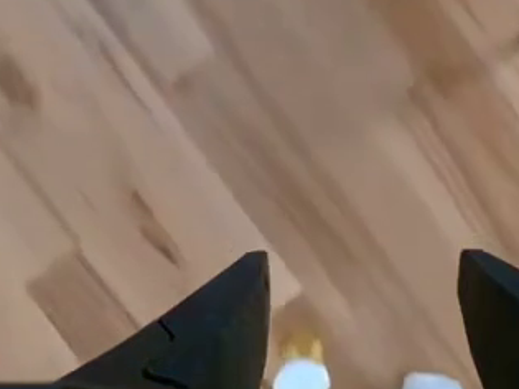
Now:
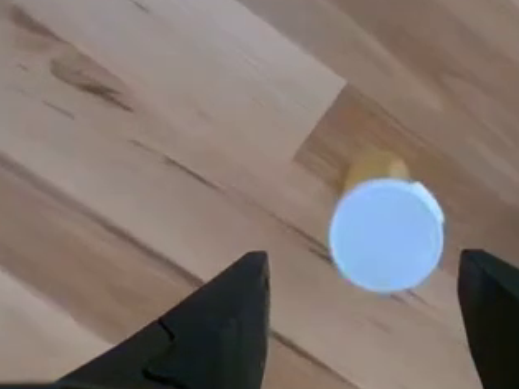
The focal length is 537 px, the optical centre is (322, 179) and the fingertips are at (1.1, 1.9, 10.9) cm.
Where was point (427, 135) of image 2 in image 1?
[337, 332]
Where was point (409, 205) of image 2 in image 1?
[316, 376]
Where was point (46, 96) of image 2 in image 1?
[131, 243]
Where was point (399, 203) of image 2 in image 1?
[311, 375]
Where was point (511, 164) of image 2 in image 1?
[377, 360]
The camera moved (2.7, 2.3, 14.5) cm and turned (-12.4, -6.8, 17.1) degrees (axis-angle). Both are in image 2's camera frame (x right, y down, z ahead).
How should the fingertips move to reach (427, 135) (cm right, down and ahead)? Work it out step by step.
Match in image 1: (337, 332)
Lens distortion: small
Without the rotation = (337, 332) rotated by (12.4, 6.8, -17.1) degrees = (426, 195)
Disparity in y = 195 − 135 = 60 px
Pixels from centre = 195 − 179 = 16 px
Depth = (focal length × move down − pixels from centre × move ahead) / disparity = (537 × 2.3 − 16 × 14.5) / 60 = (1235.1 − 232) / 60 = 1003.1 / 60 = 16.7 cm
Right of the camera = (x − centre x) × depth / focal length = (427 − 322) × 16.7 / 537 = 3.3 cm
Down from the camera = (y − centre y) × depth / focal length = (135 − 179) × 16.7 / 537 = -1.4 cm
From the fingertips = (right, down, depth) − fingertips = (3.3, -1.4, 16.7) − (1.1, 1.9, 10.9) = (2.2, -3.3, 5.8) cm
Would the fingertips close on that exact spot? no
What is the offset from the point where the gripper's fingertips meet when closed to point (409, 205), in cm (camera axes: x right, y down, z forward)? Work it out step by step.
Match in image 1: (316, 376)
Lens distortion: small
Without the rotation = (316, 376) rotated by (12.4, 6.8, -17.1) degrees = (417, 239)
Disparity in y = 239 − 205 = 34 px
Pixels from centre = 239 − 179 = 60 px
Depth = (focal length × move down − pixels from centre × move ahead) / disparity = (537 × 2.3 − 60 × 14.5) / 34 = (1235.1 − 870) / 34 = 365.1 / 34 = 10.7 cm
Right of the camera = (x − centre x) × depth / focal length = (409 − 322) × 10.7 / 537 = 1.7 cm
Down from the camera = (y − centre y) × depth / focal length = (205 − 179) × 10.7 / 537 = 0.5 cm
From the fingertips = (right, down, depth) − fingertips = (1.7, 0.5, 10.7) − (1.1, 1.9, 10.9) = (0.6, -1.4, -0.2) cm
Would the fingertips close on that exact spot? maybe
